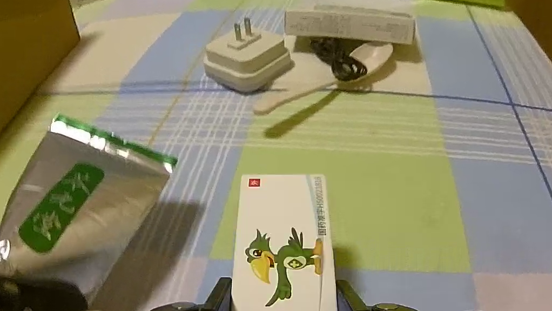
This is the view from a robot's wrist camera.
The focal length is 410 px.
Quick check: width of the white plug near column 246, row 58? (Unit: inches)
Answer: 2.7 inches
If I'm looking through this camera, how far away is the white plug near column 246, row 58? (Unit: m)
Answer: 0.323 meters
